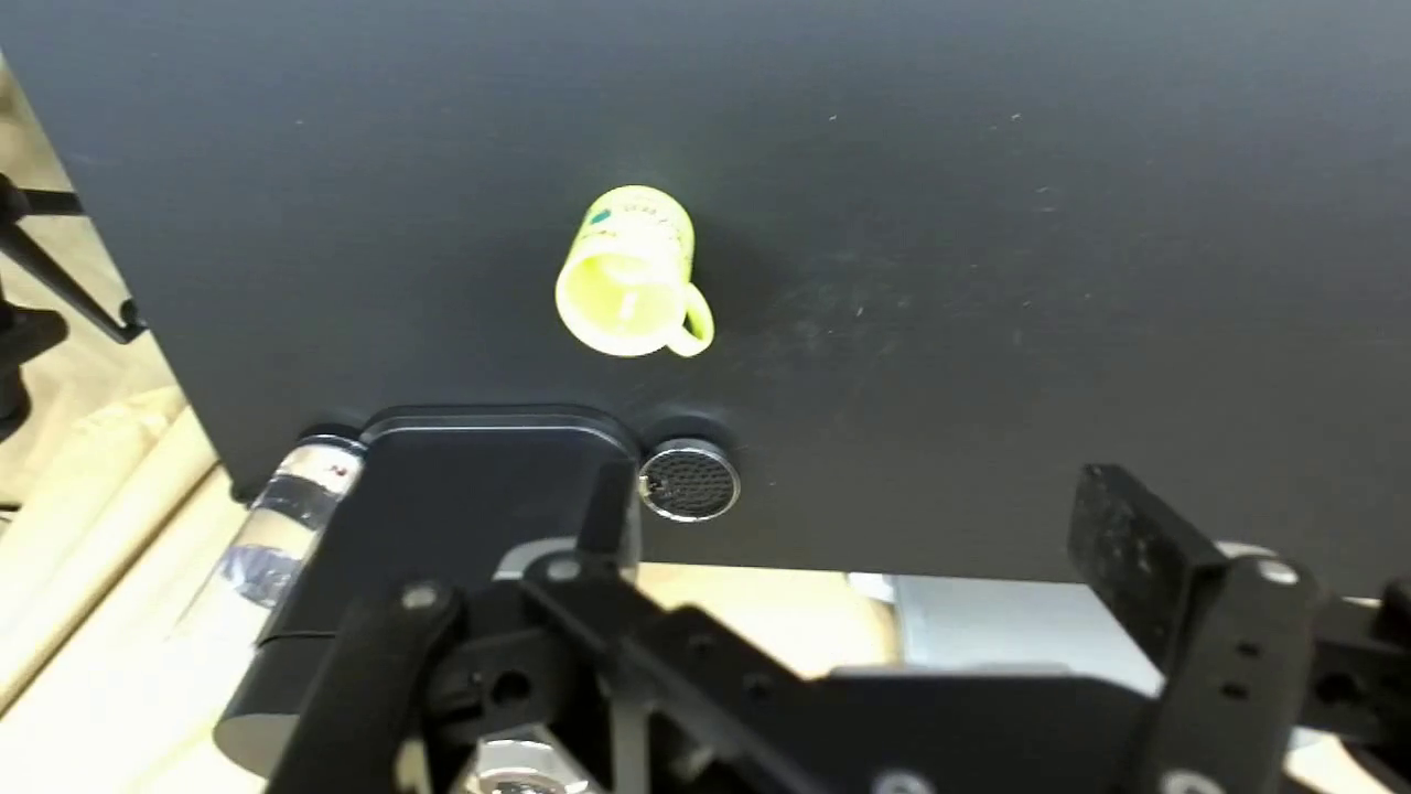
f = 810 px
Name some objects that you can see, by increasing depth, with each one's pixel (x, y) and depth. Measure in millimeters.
yellow mug: [624, 288]; 599 mm
clear plastic bottle: [283, 525]; 704 mm
round metal mesh speaker: [682, 480]; 742 mm

